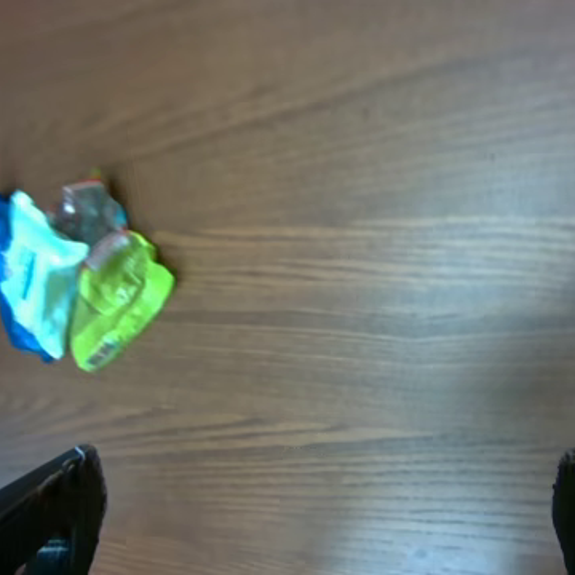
**how far left-right is the green packet at (126,285) relative to the hand
(in millimeters)**
Left by 177 millimeters

**How far forward is the green packet at (126,285), measured from the fingertips along where the gripper points in millimeters?**
Approx. 340 millimeters

